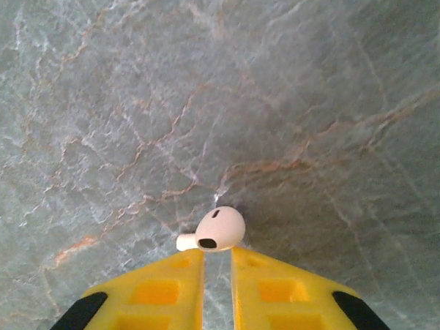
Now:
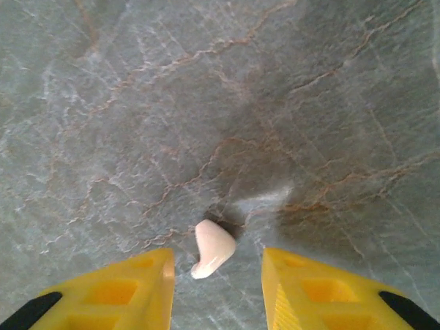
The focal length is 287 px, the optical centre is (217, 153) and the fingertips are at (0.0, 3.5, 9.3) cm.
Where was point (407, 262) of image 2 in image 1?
[398, 231]
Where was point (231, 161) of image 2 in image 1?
[205, 112]
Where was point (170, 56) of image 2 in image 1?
out of view
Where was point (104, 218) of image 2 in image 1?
[78, 184]
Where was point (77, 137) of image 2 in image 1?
[49, 92]
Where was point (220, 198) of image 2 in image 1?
[194, 157]
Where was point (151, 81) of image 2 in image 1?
[121, 21]
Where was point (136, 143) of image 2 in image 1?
[108, 96]
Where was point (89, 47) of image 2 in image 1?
out of view
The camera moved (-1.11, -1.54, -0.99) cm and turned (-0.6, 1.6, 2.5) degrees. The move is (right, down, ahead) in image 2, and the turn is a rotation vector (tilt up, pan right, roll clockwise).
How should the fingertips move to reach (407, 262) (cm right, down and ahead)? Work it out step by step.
In image 1: (398, 231)
Lens distortion: small
Corrected for the turn = (398, 231) rotated by (0.6, -1.6, -2.5) degrees = (390, 219)
Disparity in y = 219 - 262 = -43 px
Pixels from centre = 219 - 153 = 66 px
Depth = (focal length * move down - pixels from centre * move ahead) / disparity = (287 * (-1.54) - 66 * (-0.99)) / (-43) = (-441.98 - (-65.34)) / (-43) = -376.64 / (-43) = 8.8 cm
Right of the camera = (x - centre x) * depth / focal length = (407 - 217) * 8.8 / 287 = 5.8 cm
Down from the camera = (y - centre y) * depth / focal length = (262 - 153) * 8.8 / 287 = 3.3 cm
Offset = (right, down, depth) - fingertips = (5.8, 3.3, 8.8) - (0.0, 3.5, 9.3) = (5.8, -0.2, -0.5) cm
Is that point where the fingertips would close? no
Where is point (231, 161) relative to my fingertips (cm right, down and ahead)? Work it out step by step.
In image 1: (205, 112)
Lens distortion: small
Corrected for the turn = (205, 112) rotated by (0.6, -1.6, -2.5) degrees = (195, 110)
Disparity in y = 110 - 161 = -51 px
Pixels from centre = 110 - 153 = -43 px
Depth = (focal length * move down - pixels from centre * move ahead) / disparity = (287 * (-1.54) - (-43) * (-0.99)) / (-51) = (-441.98 - 42.57) / (-51) = -484.55 / (-51) = 9.5 cm
Right of the camera = (x - centre x) * depth / focal length = (231 - 217) * 9.5 / 287 = 0.5 cm
Down from the camera = (y - centre y) * depth / focal length = (161 - 153) * 9.5 / 287 = 0.3 cm
Offset = (right, down, depth) - fingertips = (0.5, 0.3, 9.5) - (0.0, 3.5, 9.3) = (0.5, -3.2, 0.2) cm
Is that point where the fingertips would close? no
